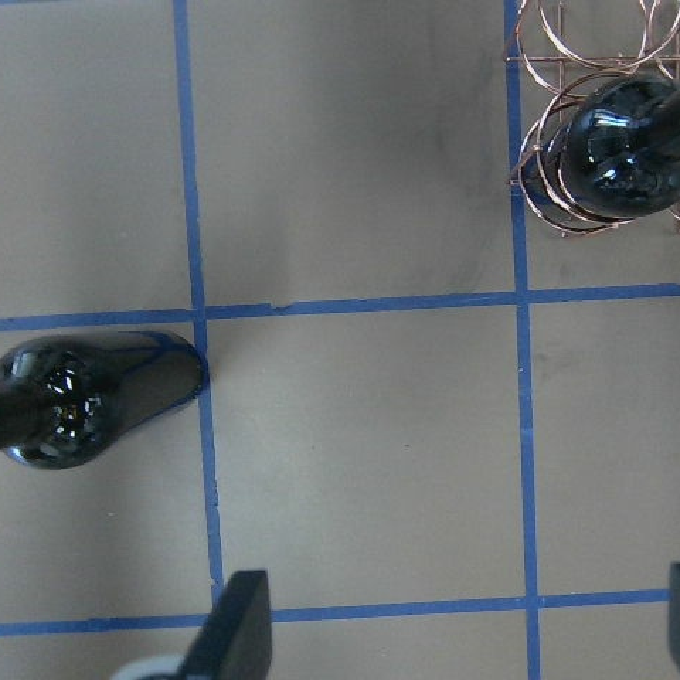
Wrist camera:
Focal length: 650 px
**In the eye-in-hand camera, how far vertically is the wine bottle located at (61, 395) from the gripper's approach line?**
up 0.015 metres

**Is the wine bottle located at (61, 395) sitting left or right of the fingertips?**
left

**Along the line the hand is pointing, how far ahead of the fingertips does the wine bottle located at (61, 395) lie?**
0.170 metres

